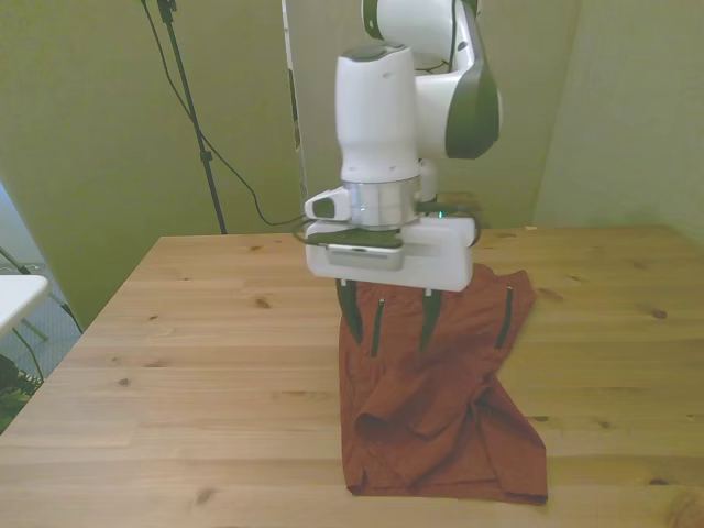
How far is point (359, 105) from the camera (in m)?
0.42
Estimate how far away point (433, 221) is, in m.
0.47
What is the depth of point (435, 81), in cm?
49.0
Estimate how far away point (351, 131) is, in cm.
43.4
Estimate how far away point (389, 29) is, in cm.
62.8
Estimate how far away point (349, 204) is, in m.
0.47
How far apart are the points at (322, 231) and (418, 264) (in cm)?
12.1
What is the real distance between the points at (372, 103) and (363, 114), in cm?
1.3
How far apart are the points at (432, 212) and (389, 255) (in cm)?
6.8
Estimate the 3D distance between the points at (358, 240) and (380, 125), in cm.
13.8
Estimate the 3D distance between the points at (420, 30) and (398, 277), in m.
0.36
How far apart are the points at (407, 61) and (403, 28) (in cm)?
23.0
